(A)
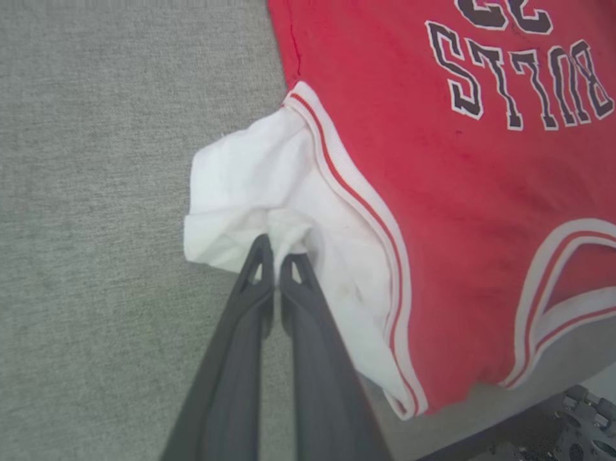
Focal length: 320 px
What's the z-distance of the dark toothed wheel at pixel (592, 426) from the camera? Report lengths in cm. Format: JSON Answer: {"value_cm": 37.9}
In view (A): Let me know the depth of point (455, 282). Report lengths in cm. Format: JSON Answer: {"value_cm": 16.4}
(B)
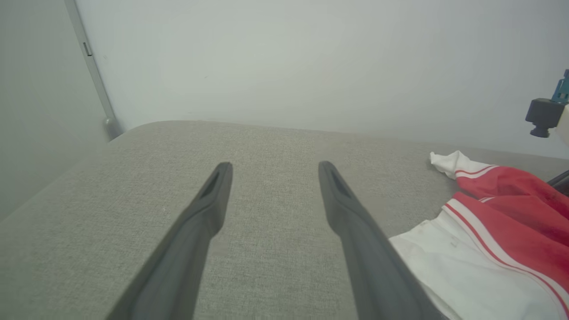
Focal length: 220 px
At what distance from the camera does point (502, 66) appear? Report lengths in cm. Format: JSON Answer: {"value_cm": 51.4}
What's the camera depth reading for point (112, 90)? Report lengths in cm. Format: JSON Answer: {"value_cm": 64.8}
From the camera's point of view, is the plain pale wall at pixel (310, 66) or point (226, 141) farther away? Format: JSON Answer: {"value": "plain pale wall at pixel (310, 66)"}
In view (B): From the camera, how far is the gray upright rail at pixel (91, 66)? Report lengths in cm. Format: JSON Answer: {"value_cm": 59.0}
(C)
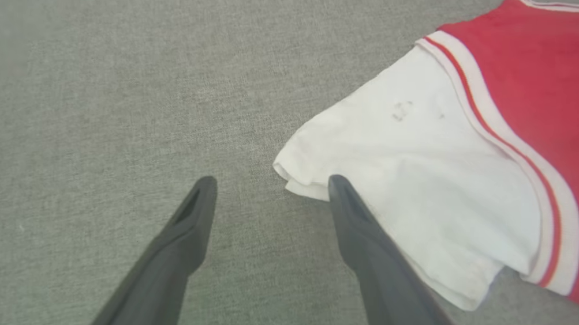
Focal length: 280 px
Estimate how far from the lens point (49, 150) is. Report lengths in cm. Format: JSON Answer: {"value_cm": 16.0}
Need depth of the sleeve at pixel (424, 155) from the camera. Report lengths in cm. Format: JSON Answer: {"value_cm": 14.3}
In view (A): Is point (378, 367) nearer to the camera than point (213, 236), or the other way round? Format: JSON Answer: {"value": "point (213, 236)"}
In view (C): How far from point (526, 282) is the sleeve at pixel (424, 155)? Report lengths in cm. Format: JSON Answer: {"value_cm": 7.8}
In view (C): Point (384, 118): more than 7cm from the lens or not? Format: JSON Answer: {"value": true}
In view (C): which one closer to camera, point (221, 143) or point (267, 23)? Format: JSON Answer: {"value": "point (221, 143)"}
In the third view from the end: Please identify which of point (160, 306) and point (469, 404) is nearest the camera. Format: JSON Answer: {"value": "point (160, 306)"}
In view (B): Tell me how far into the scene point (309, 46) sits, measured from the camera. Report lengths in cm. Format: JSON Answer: {"value_cm": 53.4}
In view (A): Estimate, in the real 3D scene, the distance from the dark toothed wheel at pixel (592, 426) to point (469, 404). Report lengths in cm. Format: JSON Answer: {"value_cm": 35.8}
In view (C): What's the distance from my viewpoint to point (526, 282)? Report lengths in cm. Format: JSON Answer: {"value_cm": 13.3}
